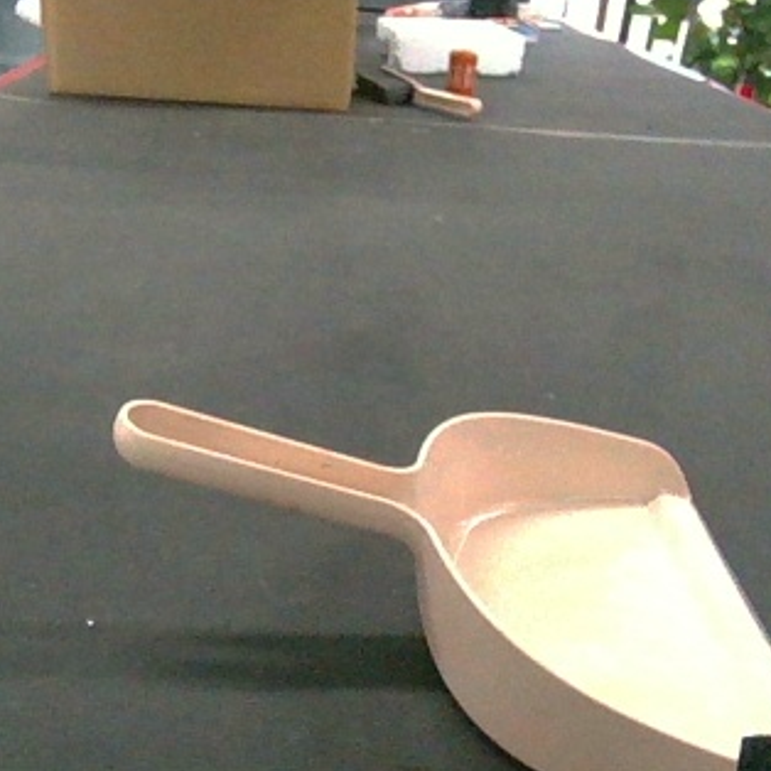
Q: How long is the handle at <165, 440> in actual size? Reply in plain English.
A: The estimated length of the handle at <165, 440> is 0.113 m.
